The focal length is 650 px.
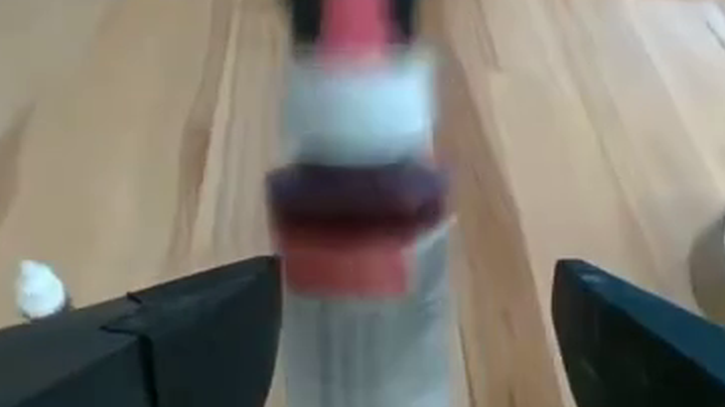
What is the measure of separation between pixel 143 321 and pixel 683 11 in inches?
22.17

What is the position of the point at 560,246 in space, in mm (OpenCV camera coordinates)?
(107, 23, 355)

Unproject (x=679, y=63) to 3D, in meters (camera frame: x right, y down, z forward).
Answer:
(0.235, -0.104, 0.478)

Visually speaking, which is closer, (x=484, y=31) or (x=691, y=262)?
(x=691, y=262)

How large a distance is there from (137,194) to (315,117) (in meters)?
0.260

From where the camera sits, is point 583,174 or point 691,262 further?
point 583,174

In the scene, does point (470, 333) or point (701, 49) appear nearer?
point (470, 333)

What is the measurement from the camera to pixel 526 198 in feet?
1.226

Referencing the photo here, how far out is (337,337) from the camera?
0.363 feet

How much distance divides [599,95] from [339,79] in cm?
38.0

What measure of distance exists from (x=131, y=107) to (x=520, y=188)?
231 mm

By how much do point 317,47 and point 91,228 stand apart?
25.7 cm

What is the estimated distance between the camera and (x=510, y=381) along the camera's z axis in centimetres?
30.1

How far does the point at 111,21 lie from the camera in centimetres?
42.9

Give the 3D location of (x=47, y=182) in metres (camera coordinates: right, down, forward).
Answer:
(-0.163, -0.011, 0.340)

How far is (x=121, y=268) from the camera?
1.027ft

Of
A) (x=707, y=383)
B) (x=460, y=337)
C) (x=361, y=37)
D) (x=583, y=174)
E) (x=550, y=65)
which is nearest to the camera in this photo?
(x=707, y=383)

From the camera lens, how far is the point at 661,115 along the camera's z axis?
0.437 m

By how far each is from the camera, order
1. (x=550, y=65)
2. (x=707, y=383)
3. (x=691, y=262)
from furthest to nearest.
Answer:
(x=550, y=65)
(x=691, y=262)
(x=707, y=383)

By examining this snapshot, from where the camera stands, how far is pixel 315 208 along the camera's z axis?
10.7 cm

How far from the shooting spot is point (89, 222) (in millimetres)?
328

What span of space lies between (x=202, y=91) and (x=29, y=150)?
0.102 m

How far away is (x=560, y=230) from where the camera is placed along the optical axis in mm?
363
